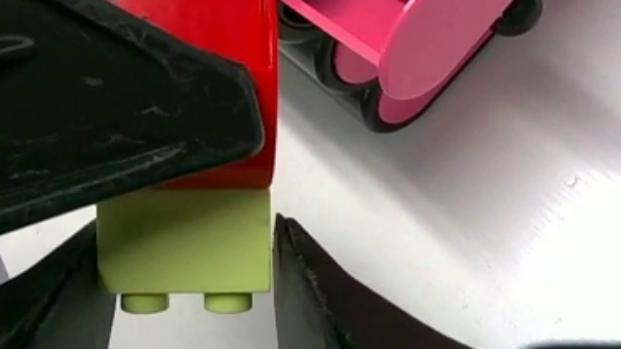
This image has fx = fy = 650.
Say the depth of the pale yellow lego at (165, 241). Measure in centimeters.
About 11.9 cm.
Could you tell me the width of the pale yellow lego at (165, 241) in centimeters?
About 1.9 cm.
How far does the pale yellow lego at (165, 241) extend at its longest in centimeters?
About 3.2 cm.
